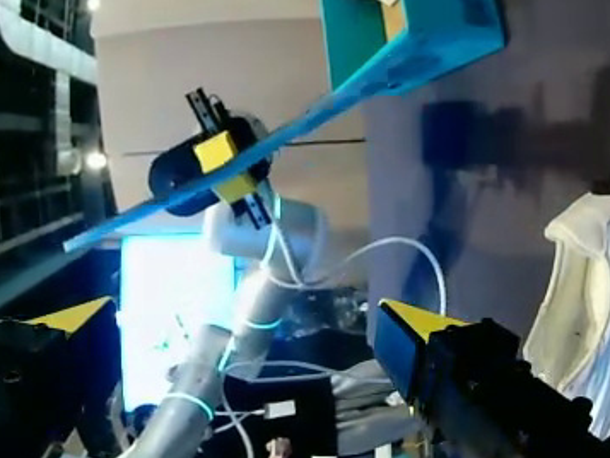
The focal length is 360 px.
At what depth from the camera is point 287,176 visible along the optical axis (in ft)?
6.559

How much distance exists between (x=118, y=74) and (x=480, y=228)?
1835 mm

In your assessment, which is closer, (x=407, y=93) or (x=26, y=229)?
(x=407, y=93)

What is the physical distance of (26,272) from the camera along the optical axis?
386.5 centimetres

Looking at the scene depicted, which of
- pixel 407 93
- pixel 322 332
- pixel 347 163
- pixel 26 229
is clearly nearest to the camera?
pixel 407 93

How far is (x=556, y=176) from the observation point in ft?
1.025

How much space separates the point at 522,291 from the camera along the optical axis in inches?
15.08

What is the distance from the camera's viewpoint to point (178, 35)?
60.61 inches

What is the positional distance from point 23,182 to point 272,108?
433.8cm

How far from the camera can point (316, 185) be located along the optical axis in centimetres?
205.3

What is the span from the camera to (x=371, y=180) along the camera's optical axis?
91.6cm

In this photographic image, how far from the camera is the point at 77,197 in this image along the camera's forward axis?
511.0 cm

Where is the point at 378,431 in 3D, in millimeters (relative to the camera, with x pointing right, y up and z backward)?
(328, -838, -1300)

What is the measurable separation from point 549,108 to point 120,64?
6.215ft

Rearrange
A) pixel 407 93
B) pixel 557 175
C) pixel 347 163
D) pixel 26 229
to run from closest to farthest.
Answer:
pixel 557 175
pixel 407 93
pixel 347 163
pixel 26 229

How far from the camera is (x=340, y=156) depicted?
78.57 inches

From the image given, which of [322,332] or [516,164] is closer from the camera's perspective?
[516,164]

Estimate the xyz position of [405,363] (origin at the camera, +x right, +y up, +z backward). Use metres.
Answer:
(0.030, -0.039, -0.097)

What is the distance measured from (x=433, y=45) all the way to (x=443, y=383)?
38.8 centimetres

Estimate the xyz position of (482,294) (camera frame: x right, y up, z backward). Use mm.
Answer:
(257, -101, -470)

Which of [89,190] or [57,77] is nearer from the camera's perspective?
[57,77]

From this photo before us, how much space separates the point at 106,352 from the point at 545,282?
1.362ft

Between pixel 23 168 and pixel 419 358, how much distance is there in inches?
218.27
